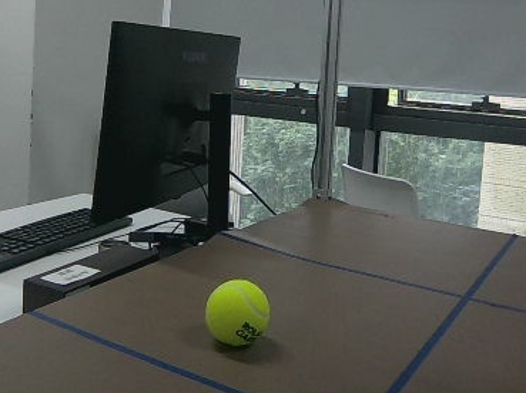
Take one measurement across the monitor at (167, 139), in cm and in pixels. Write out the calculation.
Actual span ≈ 31.9 cm
Endpoints: (160, 205), (180, 30)
Span in pixels = √((180 − 160)² + (205 − 30)²) = 176 px
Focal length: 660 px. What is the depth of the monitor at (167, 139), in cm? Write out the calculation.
Depth = focal length × actual span / span in pixels = 660 × 31.9 / 176 = 119.6 cm
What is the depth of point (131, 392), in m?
0.603
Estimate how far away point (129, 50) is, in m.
1.041
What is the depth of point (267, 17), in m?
2.833
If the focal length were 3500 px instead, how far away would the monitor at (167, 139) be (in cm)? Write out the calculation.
Depth = focal length × actual span / span in pixels = 3500 × 31.9 / 176 = 634.4 cm
